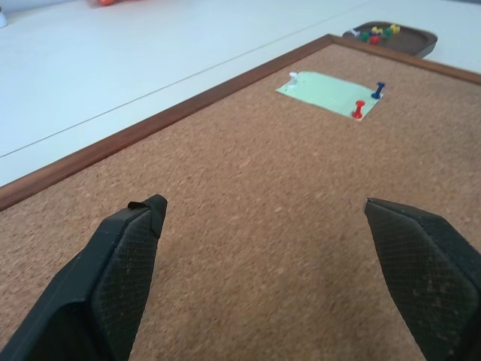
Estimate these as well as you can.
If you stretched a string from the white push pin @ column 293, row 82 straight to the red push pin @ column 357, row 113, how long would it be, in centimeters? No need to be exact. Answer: 7 centimetres
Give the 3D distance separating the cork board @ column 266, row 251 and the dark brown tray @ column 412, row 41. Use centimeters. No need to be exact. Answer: 33 centimetres
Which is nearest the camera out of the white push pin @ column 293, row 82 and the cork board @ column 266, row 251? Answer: the cork board
